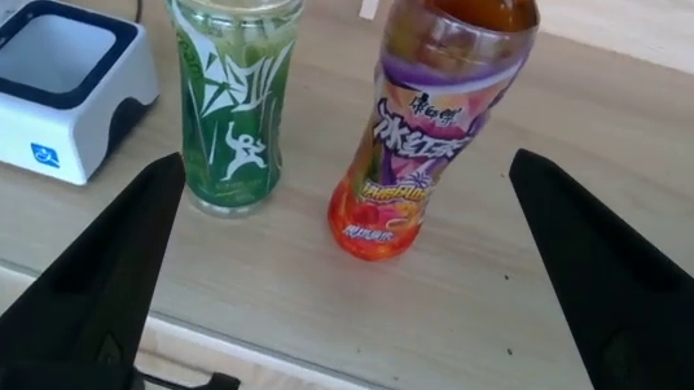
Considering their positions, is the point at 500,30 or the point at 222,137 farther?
the point at 222,137

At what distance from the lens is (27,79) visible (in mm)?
261

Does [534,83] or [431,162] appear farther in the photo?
[534,83]

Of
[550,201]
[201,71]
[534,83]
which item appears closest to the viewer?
[550,201]

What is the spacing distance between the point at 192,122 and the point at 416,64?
0.424 feet

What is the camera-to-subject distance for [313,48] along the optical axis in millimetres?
448

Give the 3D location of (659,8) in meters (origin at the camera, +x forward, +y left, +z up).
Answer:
(0.529, -0.374, 0.224)

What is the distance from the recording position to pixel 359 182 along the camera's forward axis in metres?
0.250

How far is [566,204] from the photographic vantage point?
0.104 metres

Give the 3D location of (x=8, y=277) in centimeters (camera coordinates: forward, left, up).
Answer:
(25.0, 20.9, -5.1)

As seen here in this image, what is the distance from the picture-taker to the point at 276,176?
288 millimetres

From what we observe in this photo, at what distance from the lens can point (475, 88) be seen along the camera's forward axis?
168mm

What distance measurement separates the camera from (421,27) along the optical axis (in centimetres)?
16.1

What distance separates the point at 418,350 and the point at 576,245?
0.659 ft

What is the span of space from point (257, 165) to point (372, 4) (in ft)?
1.044

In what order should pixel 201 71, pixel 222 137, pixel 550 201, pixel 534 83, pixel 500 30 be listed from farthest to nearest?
pixel 534 83 → pixel 222 137 → pixel 201 71 → pixel 500 30 → pixel 550 201

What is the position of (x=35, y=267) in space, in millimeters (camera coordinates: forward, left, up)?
(254, 195, -45)

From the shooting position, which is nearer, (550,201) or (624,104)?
(550,201)

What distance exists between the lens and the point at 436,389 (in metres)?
0.270

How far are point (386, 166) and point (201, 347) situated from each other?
15.5 centimetres

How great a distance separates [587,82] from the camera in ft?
1.673

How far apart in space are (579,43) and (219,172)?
1.700 feet

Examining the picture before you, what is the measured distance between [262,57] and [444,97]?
3.33 inches
